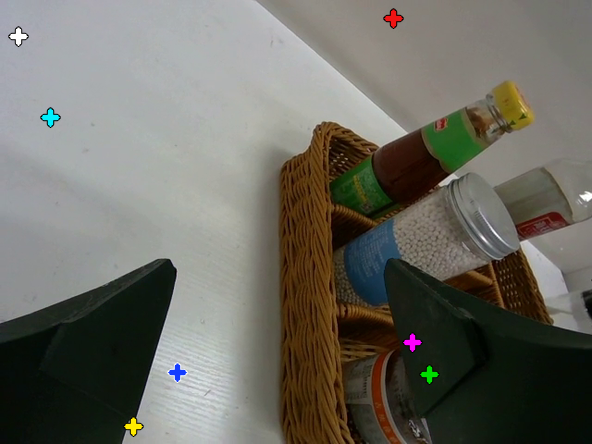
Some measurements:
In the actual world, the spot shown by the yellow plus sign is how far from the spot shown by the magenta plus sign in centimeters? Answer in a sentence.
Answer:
From the spot shown by the yellow plus sign to the spot shown by the magenta plus sign it is 16.7 cm.
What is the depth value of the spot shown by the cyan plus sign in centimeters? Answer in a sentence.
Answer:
Relative to the camera, the spot shown by the cyan plus sign sits at a depth of 24.6 cm.
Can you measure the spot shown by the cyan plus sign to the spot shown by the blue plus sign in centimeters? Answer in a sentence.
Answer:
The Euclidean distance from the spot shown by the cyan plus sign to the spot shown by the blue plus sign measures 19.3 cm.
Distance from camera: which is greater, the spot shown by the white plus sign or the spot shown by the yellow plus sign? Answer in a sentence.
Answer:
Between the spot shown by the white plus sign and the spot shown by the yellow plus sign, the object deeper in the scene is the spot shown by the white plus sign.
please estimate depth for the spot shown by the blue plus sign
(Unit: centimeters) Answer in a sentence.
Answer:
Looking through the camera, the spot shown by the blue plus sign is about 22.5 cm away.
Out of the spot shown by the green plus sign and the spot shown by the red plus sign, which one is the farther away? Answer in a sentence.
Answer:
Comparing the spot shown by the green plus sign with the spot shown by the red plus sign, the object at greater depth is the spot shown by the red plus sign.
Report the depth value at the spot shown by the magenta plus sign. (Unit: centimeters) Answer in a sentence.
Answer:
The camera's distance to the spot shown by the magenta plus sign comes out to 11.7 cm.
